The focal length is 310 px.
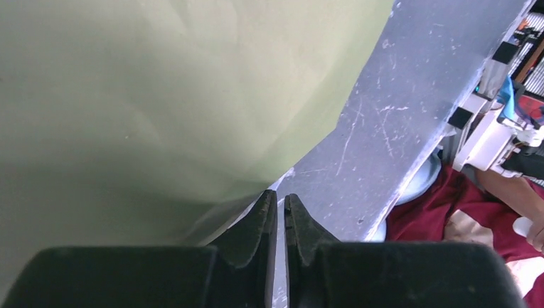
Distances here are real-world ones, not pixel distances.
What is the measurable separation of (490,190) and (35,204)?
90.9cm

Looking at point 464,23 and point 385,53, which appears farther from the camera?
point 464,23

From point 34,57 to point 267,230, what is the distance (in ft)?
0.23

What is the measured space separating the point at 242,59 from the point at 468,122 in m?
0.49

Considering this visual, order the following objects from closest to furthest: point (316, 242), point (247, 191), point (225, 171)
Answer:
point (316, 242) < point (225, 171) < point (247, 191)

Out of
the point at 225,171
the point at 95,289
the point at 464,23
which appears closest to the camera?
the point at 95,289

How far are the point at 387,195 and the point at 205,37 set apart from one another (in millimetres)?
377

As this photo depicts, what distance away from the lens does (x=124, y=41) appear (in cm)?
6.7

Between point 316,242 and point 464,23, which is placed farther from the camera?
point 464,23

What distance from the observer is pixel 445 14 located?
0.677 ft

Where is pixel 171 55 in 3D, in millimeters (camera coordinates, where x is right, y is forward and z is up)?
(-24, 76, 24)

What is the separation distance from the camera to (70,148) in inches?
2.78

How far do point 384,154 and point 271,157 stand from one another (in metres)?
0.18

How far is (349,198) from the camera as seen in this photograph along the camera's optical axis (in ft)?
0.89

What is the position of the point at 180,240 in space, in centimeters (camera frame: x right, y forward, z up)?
(-3.5, 11.7, -3.3)

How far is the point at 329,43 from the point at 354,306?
10.9 centimetres

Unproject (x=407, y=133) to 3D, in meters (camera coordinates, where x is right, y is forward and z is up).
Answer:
(0.135, 0.301, 0.021)

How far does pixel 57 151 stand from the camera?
69 mm

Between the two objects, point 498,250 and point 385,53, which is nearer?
point 385,53

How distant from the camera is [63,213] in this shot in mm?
78

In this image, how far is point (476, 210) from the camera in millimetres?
731

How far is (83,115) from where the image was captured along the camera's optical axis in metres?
0.07

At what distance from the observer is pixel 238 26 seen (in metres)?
0.09
